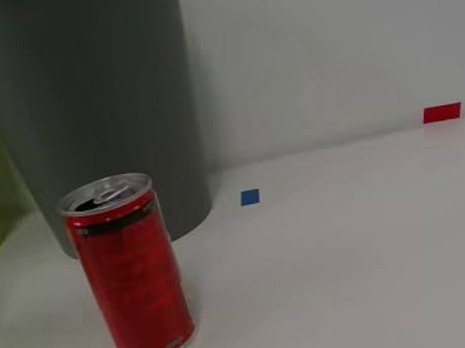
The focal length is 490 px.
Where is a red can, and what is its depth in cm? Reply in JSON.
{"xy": [123, 242], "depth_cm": 26.2}
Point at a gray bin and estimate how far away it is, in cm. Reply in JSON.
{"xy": [70, 76], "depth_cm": 35.9}
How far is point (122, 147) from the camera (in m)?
0.397
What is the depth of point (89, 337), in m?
0.338
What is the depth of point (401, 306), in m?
0.298
